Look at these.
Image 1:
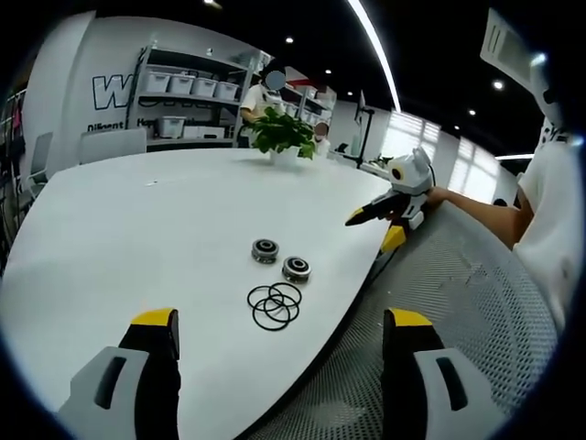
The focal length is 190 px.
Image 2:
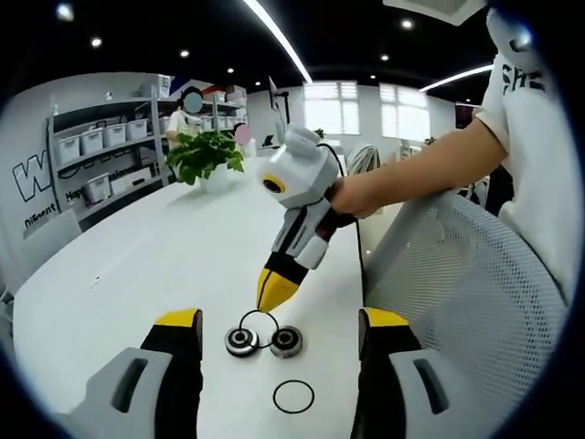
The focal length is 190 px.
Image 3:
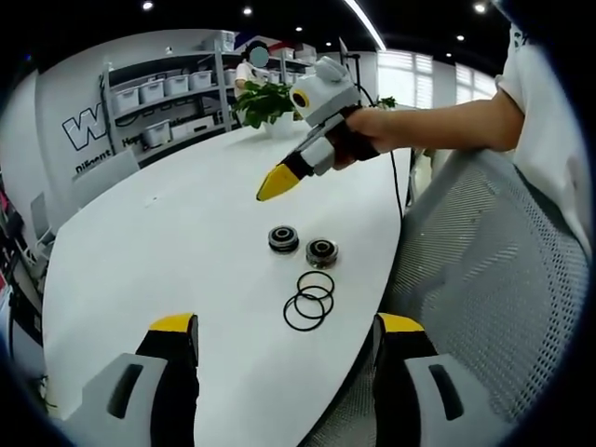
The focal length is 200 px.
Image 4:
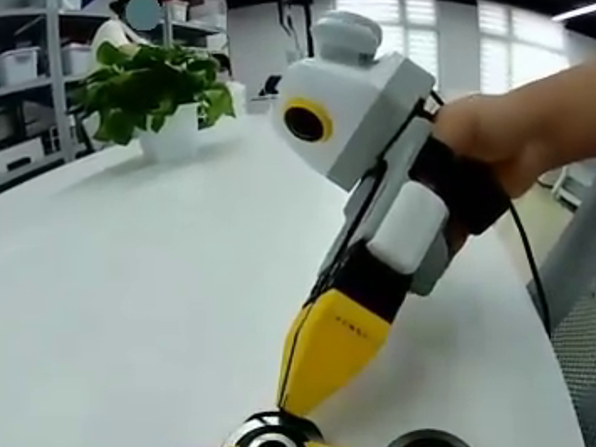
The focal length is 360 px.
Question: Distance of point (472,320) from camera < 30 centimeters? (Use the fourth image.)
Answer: yes

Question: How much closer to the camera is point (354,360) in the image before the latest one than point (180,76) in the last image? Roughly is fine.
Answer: 52 centimeters

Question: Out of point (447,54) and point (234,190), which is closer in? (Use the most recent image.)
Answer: point (234,190)

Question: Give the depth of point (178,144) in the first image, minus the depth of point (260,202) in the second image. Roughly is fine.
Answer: 155 centimeters

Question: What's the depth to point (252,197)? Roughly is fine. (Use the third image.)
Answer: 41 centimeters

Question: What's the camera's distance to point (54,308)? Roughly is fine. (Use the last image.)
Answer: 23 centimeters

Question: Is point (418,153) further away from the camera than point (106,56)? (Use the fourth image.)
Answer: no

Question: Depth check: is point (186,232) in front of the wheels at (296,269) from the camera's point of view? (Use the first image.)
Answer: no

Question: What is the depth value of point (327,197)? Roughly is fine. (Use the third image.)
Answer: 39 centimeters

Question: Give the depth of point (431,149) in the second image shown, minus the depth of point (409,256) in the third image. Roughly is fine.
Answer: -5 centimeters

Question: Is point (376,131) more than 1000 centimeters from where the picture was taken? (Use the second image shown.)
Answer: no

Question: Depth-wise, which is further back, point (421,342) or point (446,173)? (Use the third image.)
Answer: point (446,173)

